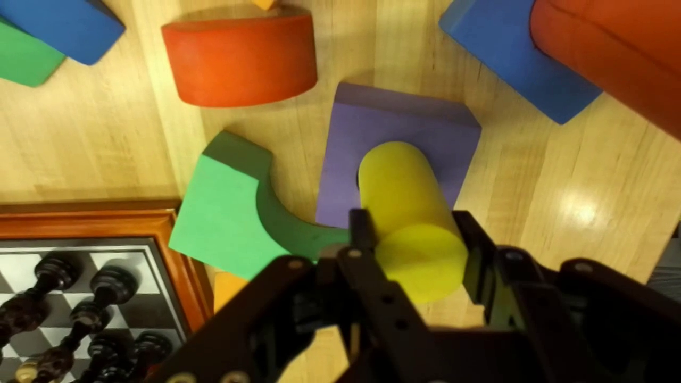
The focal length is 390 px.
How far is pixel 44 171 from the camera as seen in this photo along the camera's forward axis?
0.27 meters

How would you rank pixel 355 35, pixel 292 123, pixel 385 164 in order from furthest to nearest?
1. pixel 292 123
2. pixel 355 35
3. pixel 385 164

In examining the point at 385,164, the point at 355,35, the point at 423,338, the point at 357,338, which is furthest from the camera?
the point at 355,35

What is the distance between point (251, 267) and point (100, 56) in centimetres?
15.3

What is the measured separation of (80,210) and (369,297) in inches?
10.26

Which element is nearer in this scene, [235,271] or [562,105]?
[562,105]

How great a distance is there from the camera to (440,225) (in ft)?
0.46

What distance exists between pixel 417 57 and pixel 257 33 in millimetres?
88

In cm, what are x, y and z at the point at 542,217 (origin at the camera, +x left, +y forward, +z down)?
(-13.6, 26.4, 1.8)

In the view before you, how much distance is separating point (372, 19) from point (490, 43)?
65 mm

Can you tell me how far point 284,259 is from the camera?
0.12 m

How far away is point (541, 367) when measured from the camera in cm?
7.4

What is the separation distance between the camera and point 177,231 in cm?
24.2

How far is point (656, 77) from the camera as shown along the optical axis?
93 millimetres

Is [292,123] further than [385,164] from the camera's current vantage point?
Yes

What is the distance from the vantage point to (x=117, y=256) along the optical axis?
28.2 centimetres

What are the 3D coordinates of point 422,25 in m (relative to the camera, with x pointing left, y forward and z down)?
(-0.043, 0.207, -0.088)

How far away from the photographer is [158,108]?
9.55 inches

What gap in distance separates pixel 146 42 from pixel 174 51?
47mm

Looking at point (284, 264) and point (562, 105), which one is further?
point (562, 105)

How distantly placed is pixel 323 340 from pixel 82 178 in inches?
9.09

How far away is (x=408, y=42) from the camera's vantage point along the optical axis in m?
0.21

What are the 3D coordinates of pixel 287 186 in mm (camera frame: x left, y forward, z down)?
(37, 265, -4)
